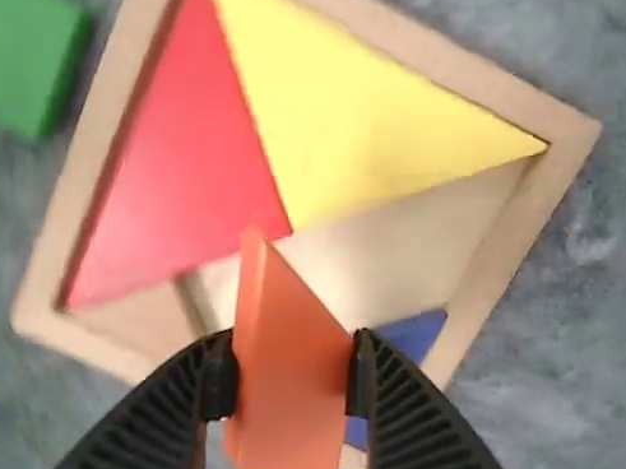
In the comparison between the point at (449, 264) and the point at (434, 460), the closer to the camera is the point at (434, 460).
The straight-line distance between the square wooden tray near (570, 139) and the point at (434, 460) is four inches.
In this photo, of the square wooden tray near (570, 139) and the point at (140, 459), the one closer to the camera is the point at (140, 459).
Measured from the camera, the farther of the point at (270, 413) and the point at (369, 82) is the point at (369, 82).
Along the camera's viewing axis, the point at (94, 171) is six inches out.
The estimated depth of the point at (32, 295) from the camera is six inches.
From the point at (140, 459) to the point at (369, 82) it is four inches.
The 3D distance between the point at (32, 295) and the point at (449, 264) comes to five inches.
